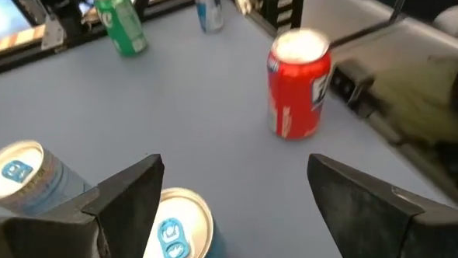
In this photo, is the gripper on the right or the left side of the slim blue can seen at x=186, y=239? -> right
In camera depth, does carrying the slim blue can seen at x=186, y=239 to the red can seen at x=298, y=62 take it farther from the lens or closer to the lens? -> farther
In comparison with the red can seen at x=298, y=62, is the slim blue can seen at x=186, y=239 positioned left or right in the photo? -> left
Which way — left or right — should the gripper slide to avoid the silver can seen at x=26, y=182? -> right
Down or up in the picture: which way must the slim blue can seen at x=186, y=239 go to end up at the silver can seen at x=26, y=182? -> up
